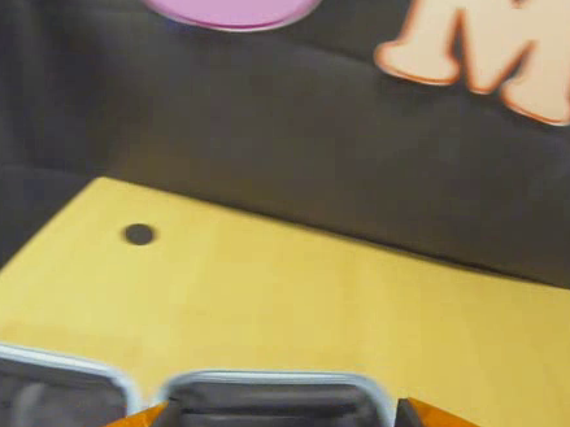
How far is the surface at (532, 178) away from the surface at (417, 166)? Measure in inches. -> approximately 8.2 inches
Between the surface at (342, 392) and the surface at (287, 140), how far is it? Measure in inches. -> approximately 16.6 inches
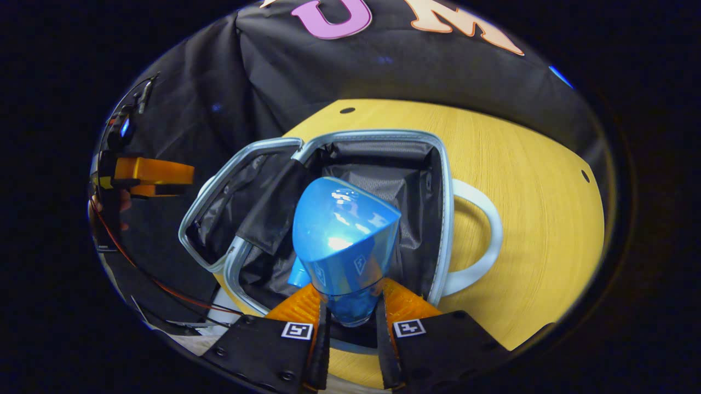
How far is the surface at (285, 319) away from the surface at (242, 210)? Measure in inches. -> approximately 9.6 inches
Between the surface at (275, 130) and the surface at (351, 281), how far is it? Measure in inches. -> approximately 38.9 inches
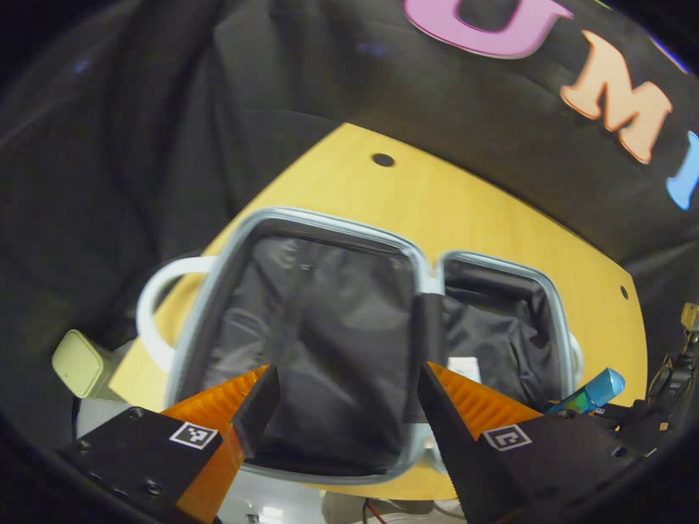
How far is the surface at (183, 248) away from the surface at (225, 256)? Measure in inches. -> approximately 29.2 inches
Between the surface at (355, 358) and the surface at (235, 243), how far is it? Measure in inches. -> approximately 7.5 inches
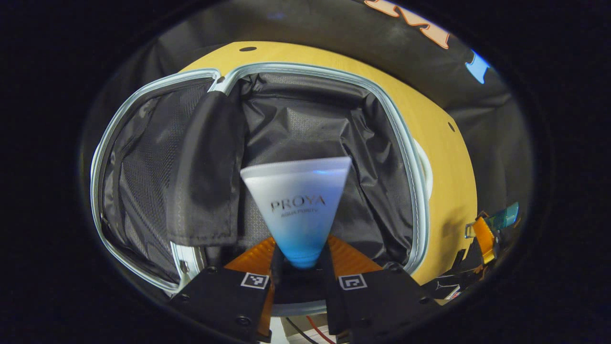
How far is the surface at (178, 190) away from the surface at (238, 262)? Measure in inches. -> approximately 2.8 inches
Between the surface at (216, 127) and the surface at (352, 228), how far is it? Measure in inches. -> approximately 7.8 inches
